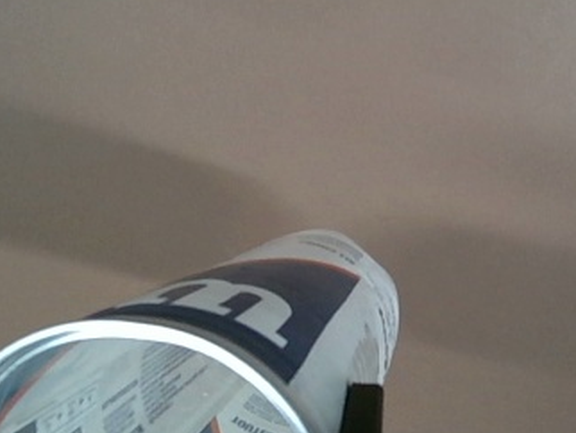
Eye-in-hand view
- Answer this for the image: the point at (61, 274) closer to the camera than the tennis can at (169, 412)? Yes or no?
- No
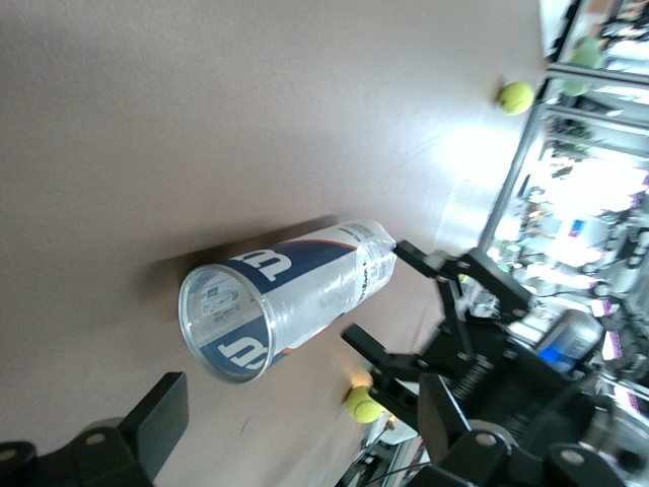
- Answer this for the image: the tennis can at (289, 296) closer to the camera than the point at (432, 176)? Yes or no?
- Yes
